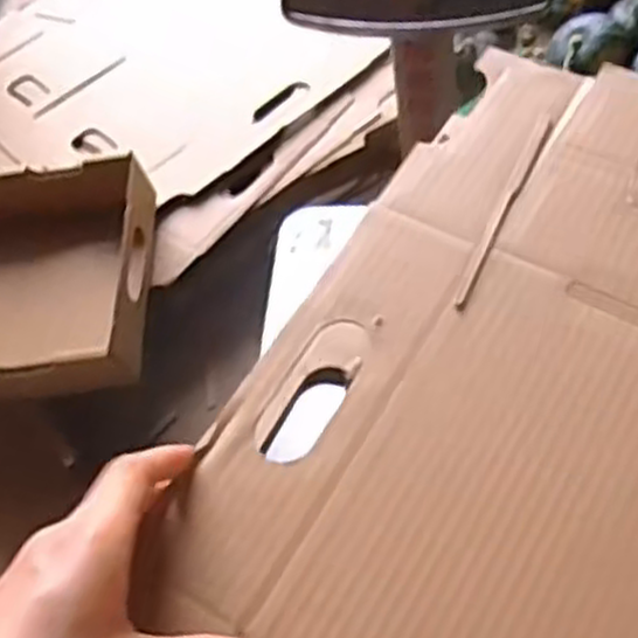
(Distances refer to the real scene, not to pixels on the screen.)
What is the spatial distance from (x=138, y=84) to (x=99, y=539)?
781mm

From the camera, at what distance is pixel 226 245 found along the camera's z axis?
0.902m

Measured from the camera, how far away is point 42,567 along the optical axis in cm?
33.5

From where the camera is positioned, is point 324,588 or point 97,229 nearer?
point 324,588

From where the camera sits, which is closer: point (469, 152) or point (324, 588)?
point (324, 588)

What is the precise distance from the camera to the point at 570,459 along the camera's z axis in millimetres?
384

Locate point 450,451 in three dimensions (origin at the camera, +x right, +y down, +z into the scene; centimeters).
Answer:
(5.9, 5.8, 39.4)

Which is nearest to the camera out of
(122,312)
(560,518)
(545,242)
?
(560,518)

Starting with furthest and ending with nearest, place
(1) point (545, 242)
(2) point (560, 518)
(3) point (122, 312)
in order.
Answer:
(3) point (122, 312) → (1) point (545, 242) → (2) point (560, 518)

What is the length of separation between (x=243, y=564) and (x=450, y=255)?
17.6cm

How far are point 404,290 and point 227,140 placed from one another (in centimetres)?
56.2

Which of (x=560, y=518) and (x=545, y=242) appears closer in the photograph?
(x=560, y=518)

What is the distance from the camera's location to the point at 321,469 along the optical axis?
40.5 cm

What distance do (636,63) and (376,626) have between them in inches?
32.49

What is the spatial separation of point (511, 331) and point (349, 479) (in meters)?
0.102

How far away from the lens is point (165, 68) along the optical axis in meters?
1.034

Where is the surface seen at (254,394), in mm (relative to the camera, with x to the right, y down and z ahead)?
(-30, 35, 428)

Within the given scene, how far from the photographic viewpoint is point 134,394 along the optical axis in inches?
34.97

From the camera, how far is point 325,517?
1.296 feet

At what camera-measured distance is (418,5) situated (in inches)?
28.19

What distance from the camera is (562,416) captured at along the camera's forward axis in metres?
0.391

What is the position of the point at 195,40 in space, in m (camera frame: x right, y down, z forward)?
(-0.146, -0.333, 1.048)

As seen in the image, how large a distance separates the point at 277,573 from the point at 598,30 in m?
0.820
